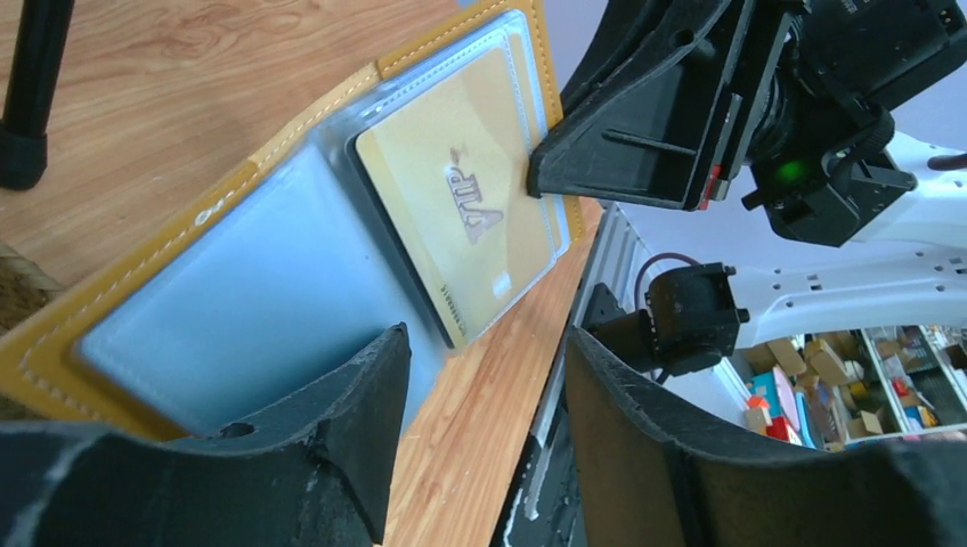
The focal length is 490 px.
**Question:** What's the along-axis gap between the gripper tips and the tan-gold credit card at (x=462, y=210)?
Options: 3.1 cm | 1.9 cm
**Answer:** 3.1 cm

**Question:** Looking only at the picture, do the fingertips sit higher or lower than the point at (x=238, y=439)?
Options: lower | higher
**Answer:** higher

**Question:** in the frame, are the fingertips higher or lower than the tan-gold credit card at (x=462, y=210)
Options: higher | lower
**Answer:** lower

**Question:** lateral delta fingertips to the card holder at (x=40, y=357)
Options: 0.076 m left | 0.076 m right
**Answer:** 0.076 m left

